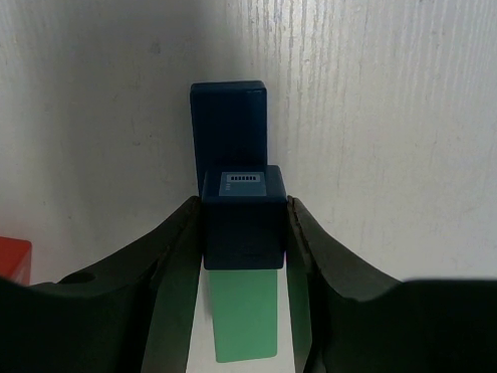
### Sliding the green block @ (243, 294) toward the red block @ (4, 256)? Push it left or right, as the camera sees it?
Left

### If the centre marker had to be moved to sit on the red block @ (4, 256), should the marker go right or left?
Left

